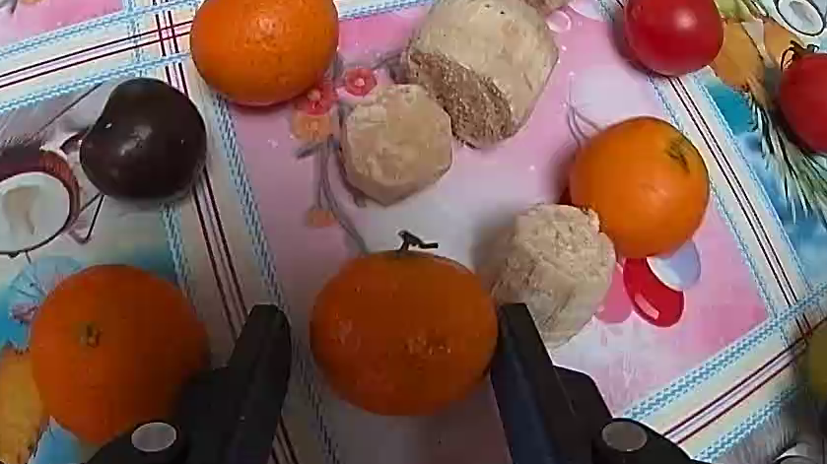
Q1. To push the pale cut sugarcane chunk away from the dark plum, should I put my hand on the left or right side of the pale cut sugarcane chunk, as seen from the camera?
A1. left

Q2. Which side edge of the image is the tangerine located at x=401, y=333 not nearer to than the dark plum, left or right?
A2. left

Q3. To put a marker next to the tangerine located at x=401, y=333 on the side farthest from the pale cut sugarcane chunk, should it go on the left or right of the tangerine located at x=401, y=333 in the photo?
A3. left

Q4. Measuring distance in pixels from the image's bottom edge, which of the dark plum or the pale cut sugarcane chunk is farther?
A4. the dark plum

